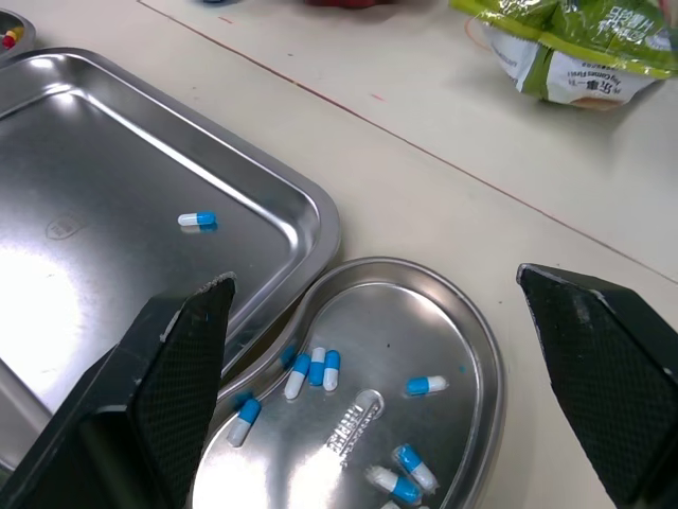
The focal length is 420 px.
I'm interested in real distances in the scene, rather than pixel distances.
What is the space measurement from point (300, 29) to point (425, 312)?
1.053 ft

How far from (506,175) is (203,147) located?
0.710ft

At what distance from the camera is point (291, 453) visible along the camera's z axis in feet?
0.612

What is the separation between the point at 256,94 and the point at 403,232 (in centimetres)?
17.6

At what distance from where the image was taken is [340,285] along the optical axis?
0.226 m

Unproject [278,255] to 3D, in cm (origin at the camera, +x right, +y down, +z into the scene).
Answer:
(-3.8, 0.0, 25.0)

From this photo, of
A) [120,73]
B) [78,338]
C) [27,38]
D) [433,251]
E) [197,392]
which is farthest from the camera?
[27,38]

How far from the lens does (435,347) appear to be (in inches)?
8.51

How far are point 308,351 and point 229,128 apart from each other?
18.9 cm

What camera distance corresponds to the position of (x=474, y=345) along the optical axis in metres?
0.208

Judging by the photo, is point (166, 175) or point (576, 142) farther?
point (576, 142)

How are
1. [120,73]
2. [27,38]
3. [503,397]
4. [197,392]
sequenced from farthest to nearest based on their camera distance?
[27,38] > [120,73] > [503,397] > [197,392]

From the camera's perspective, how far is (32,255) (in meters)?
0.243

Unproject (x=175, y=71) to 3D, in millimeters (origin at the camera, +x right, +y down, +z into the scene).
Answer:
(-141, -156, 349)

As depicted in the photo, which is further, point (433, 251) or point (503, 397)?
point (433, 251)

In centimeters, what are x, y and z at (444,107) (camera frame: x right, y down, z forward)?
(8.6, -12.2, 34.2)

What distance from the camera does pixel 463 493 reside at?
170mm

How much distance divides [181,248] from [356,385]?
13.4cm

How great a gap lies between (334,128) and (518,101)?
16.6 centimetres

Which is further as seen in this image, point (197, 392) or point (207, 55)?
point (207, 55)

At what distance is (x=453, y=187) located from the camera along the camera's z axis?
0.289 metres

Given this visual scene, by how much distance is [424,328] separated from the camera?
0.221 metres

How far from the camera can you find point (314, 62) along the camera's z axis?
1.214 ft
